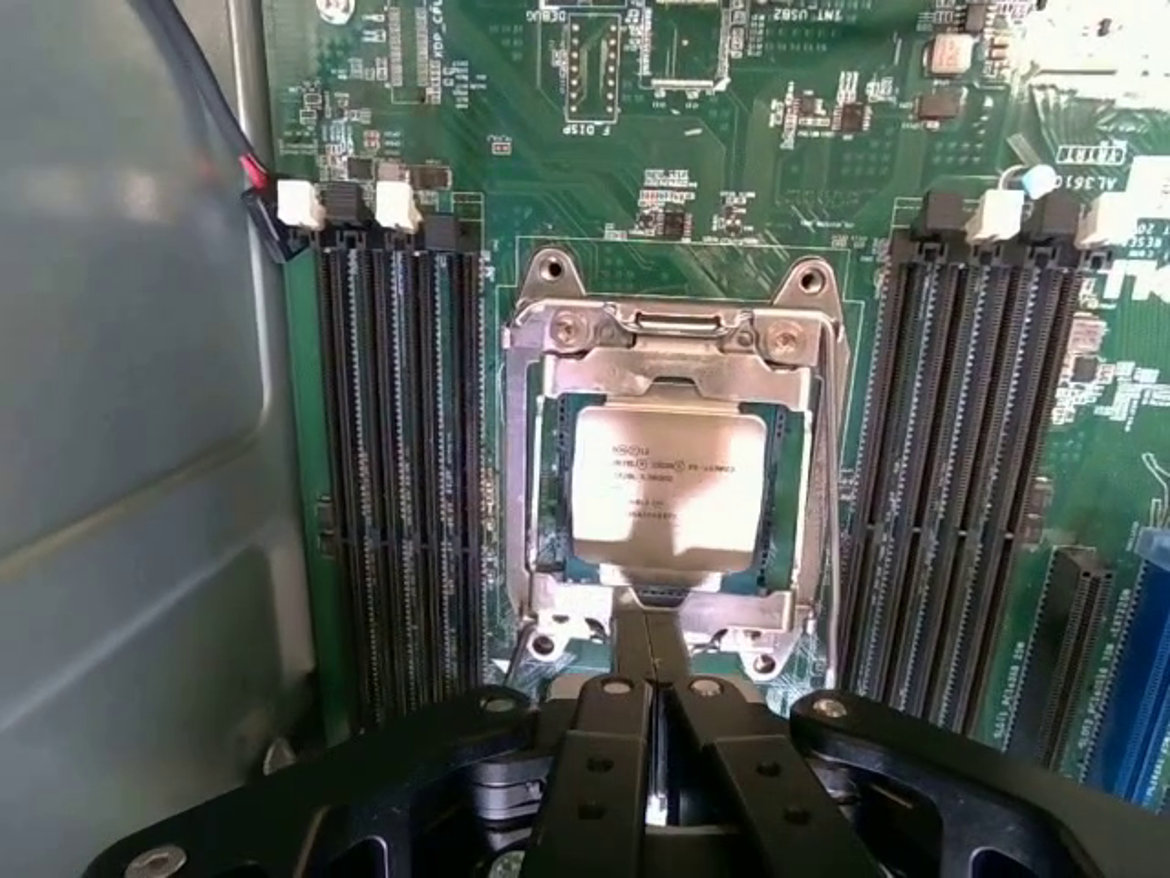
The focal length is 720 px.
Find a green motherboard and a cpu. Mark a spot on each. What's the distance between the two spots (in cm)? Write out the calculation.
Green motherboard: at (768, 165), depth: about 14.9 cm
Cpu: at (668, 478), depth: about 16.2 cm
Offset across the image: about 6.9 cm
Depth offset = 16.2 - 14.9 = 1.3 cm
Straight-line distance = sqrt(offset across the image^2 + depth offset^2) = sqrt(6.9^2 + 1.3^2) = 7.0 cm
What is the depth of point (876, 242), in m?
0.151
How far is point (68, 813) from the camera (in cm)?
11.9
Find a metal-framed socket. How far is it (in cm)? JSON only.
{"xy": [551, 337], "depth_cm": 15.8}
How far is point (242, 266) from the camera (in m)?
0.156
